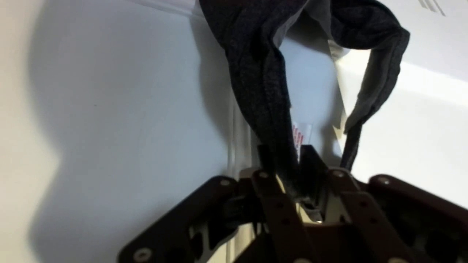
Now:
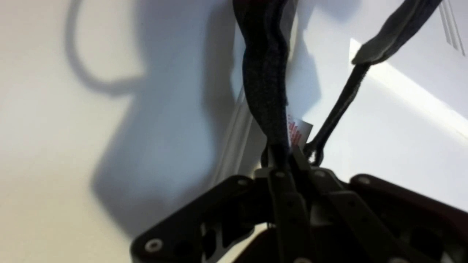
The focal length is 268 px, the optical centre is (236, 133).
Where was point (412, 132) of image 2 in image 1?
[422, 116]
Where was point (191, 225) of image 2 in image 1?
on the gripper
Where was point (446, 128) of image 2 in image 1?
[453, 99]
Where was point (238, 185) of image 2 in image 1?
on the gripper
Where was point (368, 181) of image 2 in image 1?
on the gripper
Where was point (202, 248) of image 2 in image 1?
on the gripper
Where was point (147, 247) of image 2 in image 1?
on the gripper
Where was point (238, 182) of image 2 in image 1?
on the gripper
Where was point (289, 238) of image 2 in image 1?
on the gripper
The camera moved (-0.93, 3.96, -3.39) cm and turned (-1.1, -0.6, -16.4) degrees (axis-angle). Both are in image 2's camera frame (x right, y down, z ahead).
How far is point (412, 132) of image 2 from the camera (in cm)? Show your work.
Same point in image 1: (422, 116)
Lens distortion: small
Without the rotation = (422, 116) rotated by (1.1, 0.6, 16.4) degrees = (424, 165)
Disparity in y = 165 - 132 = 33 px
Pixels from centre = 165 - 133 = 32 px
Depth = (focal length × move down - pixels from centre × move ahead) / disparity = (268 × 3.96 - 32 × (-3.39)) / 33 = (1061.28 - (-108.48)) / 33 = 1169.76 / 33 = 35.4 cm
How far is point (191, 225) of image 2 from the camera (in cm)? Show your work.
Same point in image 1: it moves with the camera, so can't triangulate
Depth ≈ 9.3 cm
